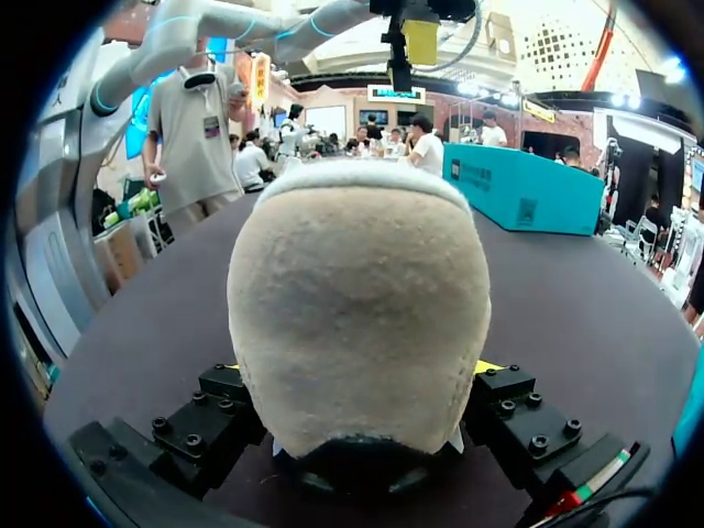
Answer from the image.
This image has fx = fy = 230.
**Question:** Give me the range from the camera to the point at (286, 321). Answer in meters.
**Answer:** 0.05 meters

**Question:** Please tell me the depth of the point at (223, 182) as seen from the camera. Answer in meters.
**Answer:** 0.78 meters

**Question:** Depth of the point at (380, 114) from the viewer in meters?
**Answer:** 5.11 meters

**Question:** How far would I have to move to get from the point at (227, 234) to the point at (524, 113) in a straight line in meters?
**Answer:** 6.59 meters

**Question:** How much distance separates the camera from the point at (447, 87) in meters?
**Answer:** 4.31 meters

**Question:** Measure how far the point at (398, 99) and the point at (286, 321) are from each other. Answer in meters.
**Answer:** 6.65 meters

